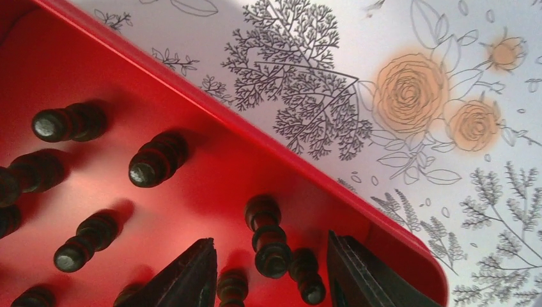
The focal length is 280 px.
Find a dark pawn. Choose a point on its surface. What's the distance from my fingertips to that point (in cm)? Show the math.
Where the fingertips would meet: pixel (277, 253), depth ≈ 9.5 cm
Dark pawn: pixel (76, 123), depth ≈ 9.8 cm
Ahead = object depth - fingertip depth = 9.8 - 9.5 = 0.3 cm
Right of the fingertips ≈ -7.3 cm
Down from the fingertips ≈ -4.6 cm
Distance = sqrt(ahead^2 + right^2 + down^2) = sqrt(0.3^2 + (-7.3)^2 + (-4.6)^2) = 8.6 cm
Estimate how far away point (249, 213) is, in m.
0.12
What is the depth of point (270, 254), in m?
0.09
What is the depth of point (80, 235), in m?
0.11
